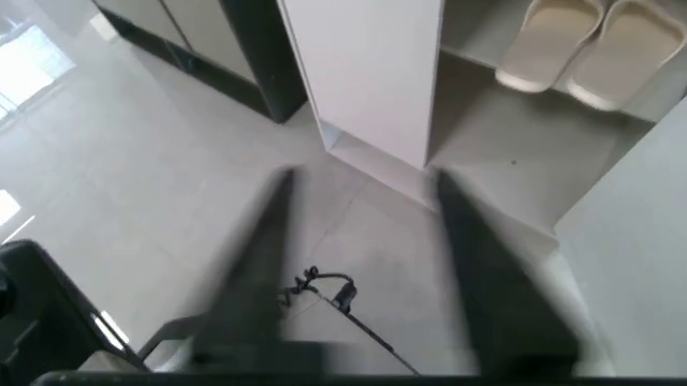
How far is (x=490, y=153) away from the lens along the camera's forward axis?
0.680m

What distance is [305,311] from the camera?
77.6 cm

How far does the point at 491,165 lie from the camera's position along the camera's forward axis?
0.669m

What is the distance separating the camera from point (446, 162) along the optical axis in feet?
2.310

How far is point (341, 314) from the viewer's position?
2.460 feet

